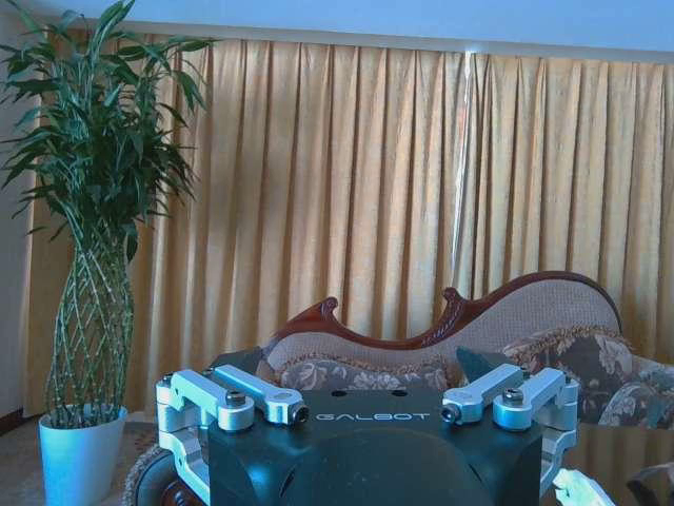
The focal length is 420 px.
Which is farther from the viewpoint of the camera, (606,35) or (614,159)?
(614,159)

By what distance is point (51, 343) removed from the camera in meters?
2.363

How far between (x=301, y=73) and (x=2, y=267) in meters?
2.018

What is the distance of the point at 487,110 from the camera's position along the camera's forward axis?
2.501 m

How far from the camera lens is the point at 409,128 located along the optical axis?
2.481 metres

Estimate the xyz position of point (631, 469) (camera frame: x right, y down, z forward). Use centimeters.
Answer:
(41.5, 29.8, 58.3)

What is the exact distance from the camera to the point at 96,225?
1766mm

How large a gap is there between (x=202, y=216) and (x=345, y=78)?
1195mm

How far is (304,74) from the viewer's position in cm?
248.6

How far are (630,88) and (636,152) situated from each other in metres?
0.395

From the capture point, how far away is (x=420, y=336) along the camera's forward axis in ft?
6.416

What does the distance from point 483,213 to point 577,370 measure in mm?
1128

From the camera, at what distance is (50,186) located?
1658 mm

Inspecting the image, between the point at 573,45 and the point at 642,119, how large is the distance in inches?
27.31

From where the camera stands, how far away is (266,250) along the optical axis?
8.225ft

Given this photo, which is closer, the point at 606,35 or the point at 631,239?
the point at 606,35

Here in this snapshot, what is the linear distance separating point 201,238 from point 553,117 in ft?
7.413

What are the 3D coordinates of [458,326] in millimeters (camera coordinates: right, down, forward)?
(562, 315, 1941)

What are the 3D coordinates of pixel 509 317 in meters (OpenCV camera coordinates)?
(0.779, 0.269, 1.891)

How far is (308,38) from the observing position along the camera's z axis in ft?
7.957
